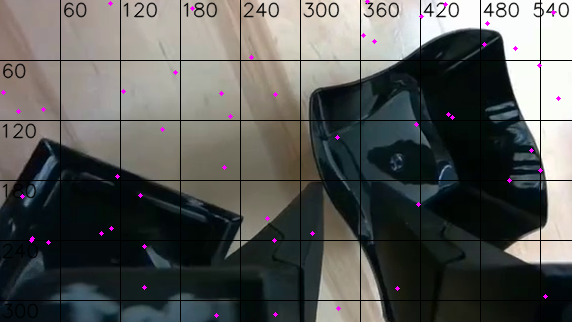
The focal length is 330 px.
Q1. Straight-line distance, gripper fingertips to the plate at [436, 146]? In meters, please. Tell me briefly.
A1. Approximately 0.050 metres.

